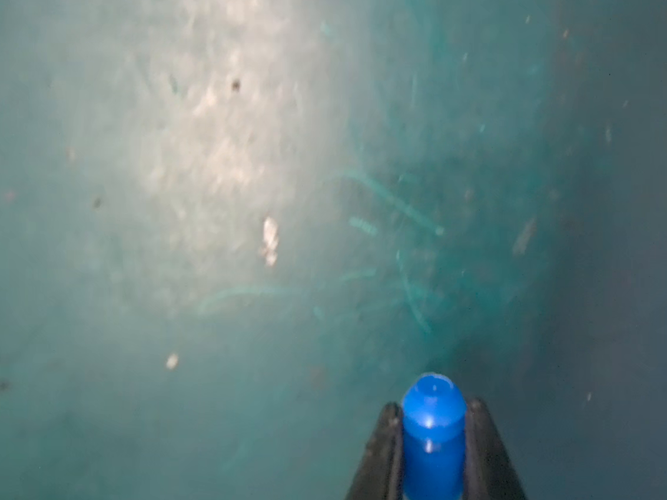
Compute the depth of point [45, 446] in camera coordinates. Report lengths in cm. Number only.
14.0
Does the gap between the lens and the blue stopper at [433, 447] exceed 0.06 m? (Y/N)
Y
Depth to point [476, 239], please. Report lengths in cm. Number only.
10.9
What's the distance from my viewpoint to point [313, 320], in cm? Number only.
12.1
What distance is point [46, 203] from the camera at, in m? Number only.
0.124
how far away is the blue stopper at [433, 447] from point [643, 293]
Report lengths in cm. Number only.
7.9
